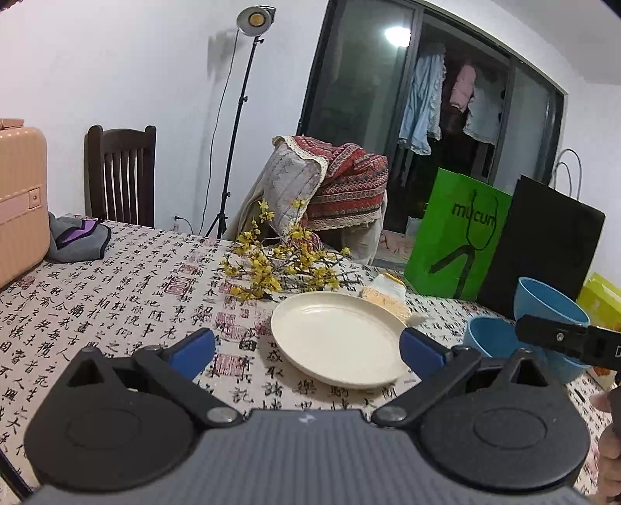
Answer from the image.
Question: Point to the cream plate.
Answer: [338, 338]

Question: I want to know how far the surface at [535, 376] is from the camera. Answer in millimetres. Number only.
Answer: 71

Question: Checking: how far is the surface at [273, 166] from the surface at [360, 173], in millimetres? Number only.
Answer: 335

Question: Estimate the true distance between the calligraphy tablecloth at [128, 295] and the surface at [406, 133]. Answer in millimetres. Number only.
Answer: 2668

